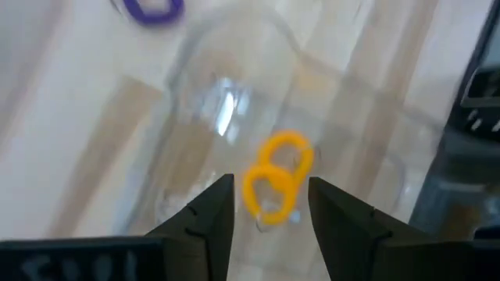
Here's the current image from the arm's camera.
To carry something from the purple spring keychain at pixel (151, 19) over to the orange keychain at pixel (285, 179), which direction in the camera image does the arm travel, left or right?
right
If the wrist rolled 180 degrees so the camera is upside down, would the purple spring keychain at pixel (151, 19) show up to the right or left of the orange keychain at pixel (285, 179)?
right
